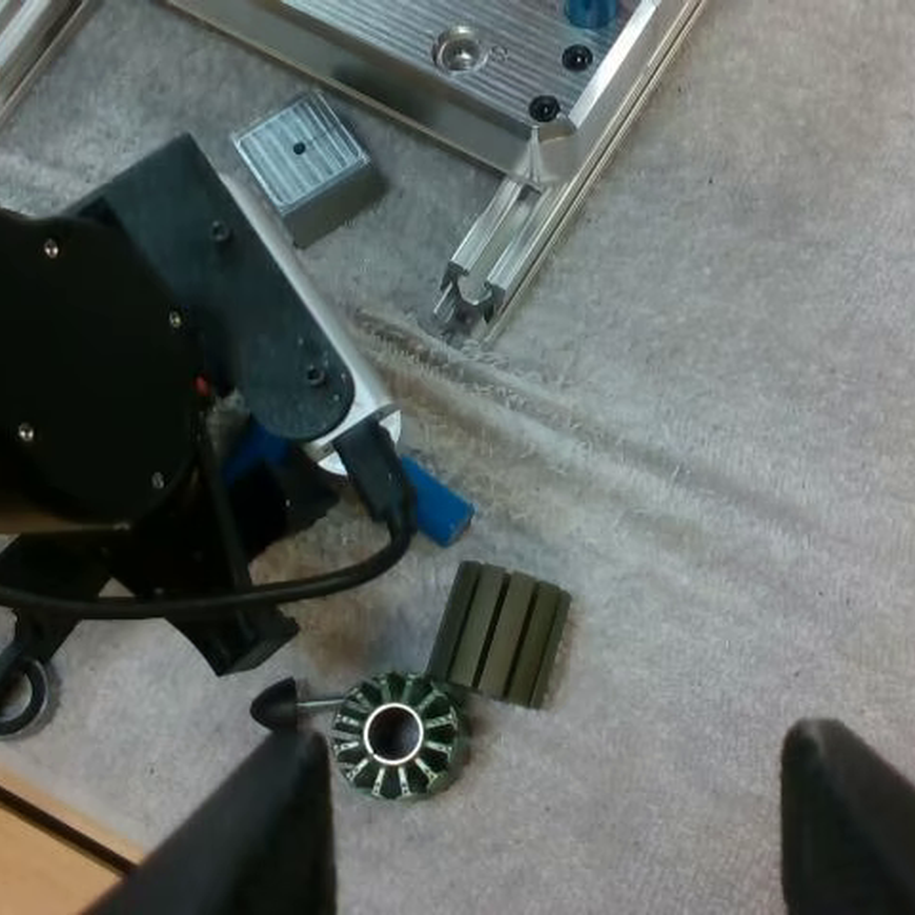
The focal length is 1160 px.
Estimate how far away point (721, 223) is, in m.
0.444
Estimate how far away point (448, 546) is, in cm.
41.6
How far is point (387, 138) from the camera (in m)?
0.463
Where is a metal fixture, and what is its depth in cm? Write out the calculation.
Location: (399, 729)
Opposite edges: (398, 673), (398, 797)
Apparent size = 797 - 673 = 124 px
Physical size ≈ 3.8 cm
Depth = focal length · physical size / apparent size = 1160 · 3.8 / 124 = 35.5 cm
